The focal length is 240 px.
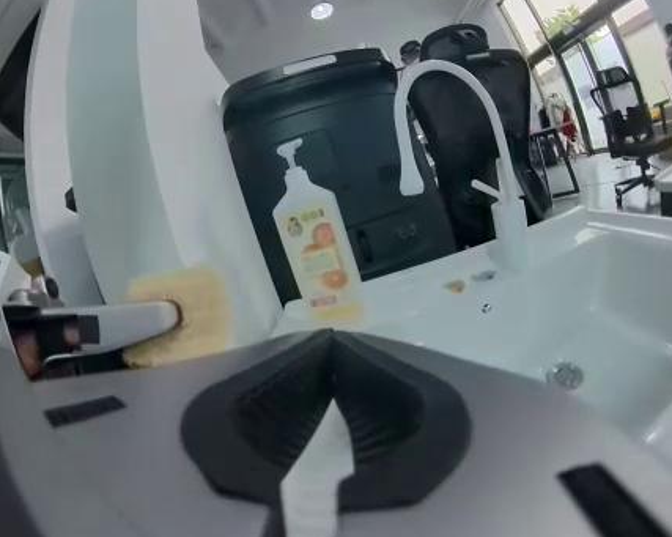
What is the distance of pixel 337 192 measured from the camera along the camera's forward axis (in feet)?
1.797

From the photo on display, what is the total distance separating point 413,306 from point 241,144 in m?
0.535

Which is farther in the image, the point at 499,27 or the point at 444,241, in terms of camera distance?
the point at 499,27

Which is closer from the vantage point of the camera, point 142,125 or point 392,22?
point 142,125

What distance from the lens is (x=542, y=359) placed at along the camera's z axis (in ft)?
0.965

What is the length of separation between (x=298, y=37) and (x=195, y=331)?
5264mm

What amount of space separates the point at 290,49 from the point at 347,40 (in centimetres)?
111.5

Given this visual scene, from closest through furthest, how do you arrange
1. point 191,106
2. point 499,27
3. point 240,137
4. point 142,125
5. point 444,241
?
point 142,125, point 191,106, point 240,137, point 444,241, point 499,27

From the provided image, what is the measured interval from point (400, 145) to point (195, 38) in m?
0.552

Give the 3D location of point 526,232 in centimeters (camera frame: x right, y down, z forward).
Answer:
(32.1, -4.8, 33.3)

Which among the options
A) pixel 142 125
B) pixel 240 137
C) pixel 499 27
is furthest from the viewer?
pixel 499 27

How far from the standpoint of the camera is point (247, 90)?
426 mm

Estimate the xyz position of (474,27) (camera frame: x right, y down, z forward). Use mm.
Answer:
(500, -824, 494)

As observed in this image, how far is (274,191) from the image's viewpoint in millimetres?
543

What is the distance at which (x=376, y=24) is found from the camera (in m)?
3.053

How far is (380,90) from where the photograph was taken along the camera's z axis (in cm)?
51.1

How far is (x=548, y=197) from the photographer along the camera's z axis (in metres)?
0.723

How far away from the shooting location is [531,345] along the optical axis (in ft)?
1.048

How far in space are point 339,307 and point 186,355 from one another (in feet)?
0.791

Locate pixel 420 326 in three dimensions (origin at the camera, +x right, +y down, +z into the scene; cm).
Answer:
(13.3, 9.5, 37.1)

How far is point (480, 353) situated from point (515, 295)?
112 mm

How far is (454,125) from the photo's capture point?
652 mm

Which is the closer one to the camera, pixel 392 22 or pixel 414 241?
pixel 414 241
